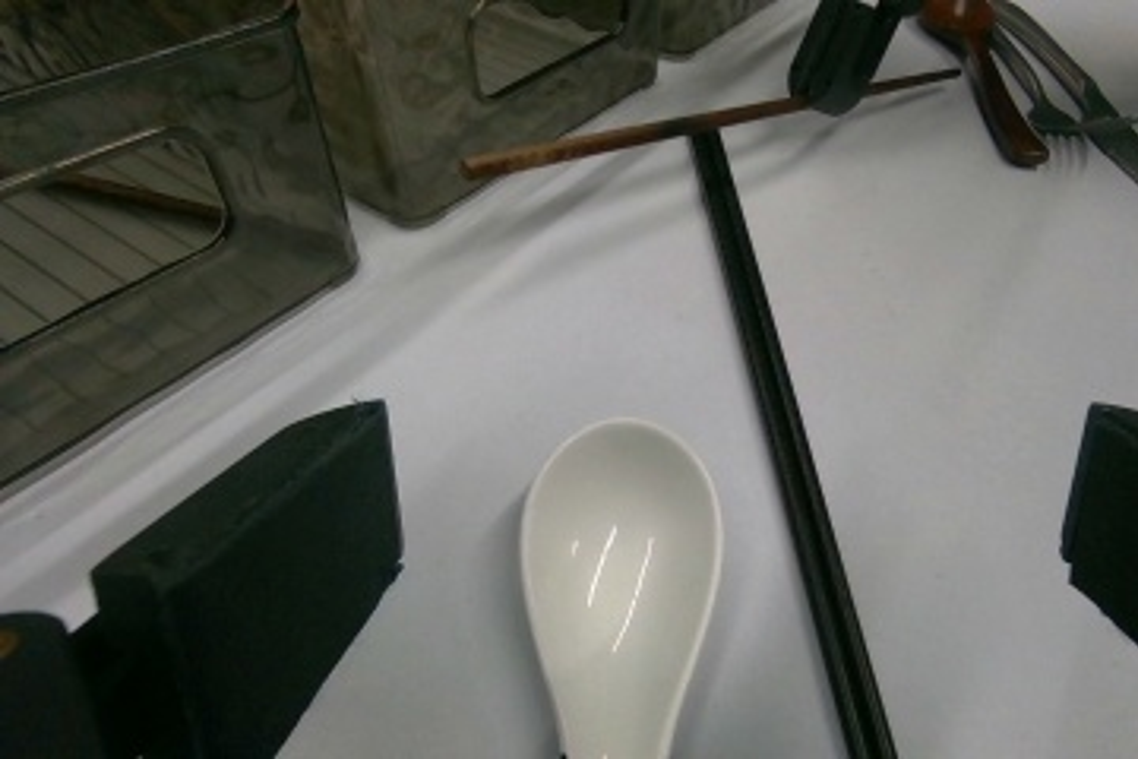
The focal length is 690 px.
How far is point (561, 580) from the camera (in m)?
0.14
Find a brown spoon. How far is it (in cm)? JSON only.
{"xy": [968, 39], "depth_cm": 35.3}
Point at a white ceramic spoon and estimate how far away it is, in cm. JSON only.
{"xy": [621, 520], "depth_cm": 14.8}
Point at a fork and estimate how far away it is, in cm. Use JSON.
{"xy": [1047, 118], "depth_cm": 31.6}
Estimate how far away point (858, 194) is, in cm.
26.6
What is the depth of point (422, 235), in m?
0.23
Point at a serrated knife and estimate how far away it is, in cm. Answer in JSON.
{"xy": [1120, 143], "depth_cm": 30.9}
